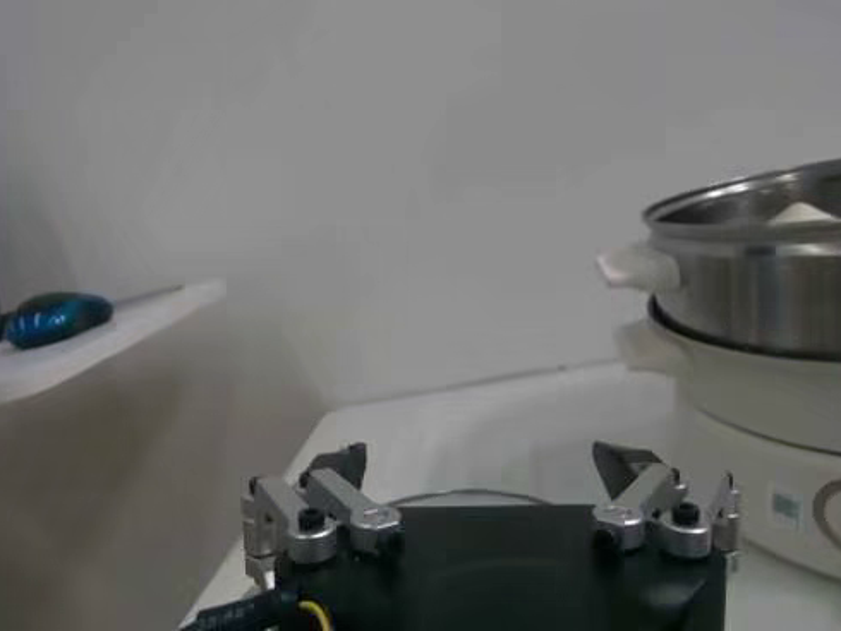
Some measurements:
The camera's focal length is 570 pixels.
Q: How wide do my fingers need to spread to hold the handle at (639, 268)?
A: ~5.5 cm.
